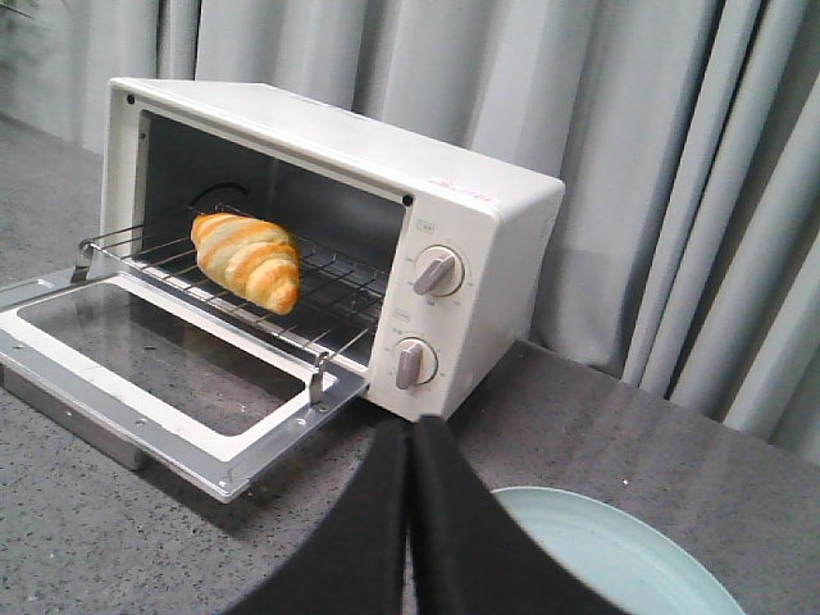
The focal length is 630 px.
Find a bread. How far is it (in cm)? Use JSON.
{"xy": [249, 255], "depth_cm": 49.2}
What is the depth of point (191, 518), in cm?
38.4
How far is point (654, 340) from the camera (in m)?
0.681
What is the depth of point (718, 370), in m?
0.663
